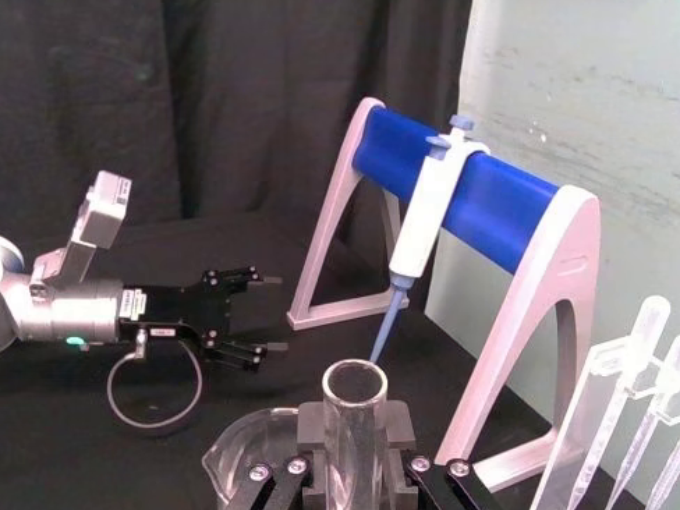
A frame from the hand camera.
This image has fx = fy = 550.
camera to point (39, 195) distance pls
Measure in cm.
79.6 centimeters
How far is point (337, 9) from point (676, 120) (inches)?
19.6 inches
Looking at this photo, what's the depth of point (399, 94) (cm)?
92.4 centimeters
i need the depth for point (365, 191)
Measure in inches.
40.2 inches
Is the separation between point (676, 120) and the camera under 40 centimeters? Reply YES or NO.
NO
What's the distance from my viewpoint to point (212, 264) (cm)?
79.6 centimeters
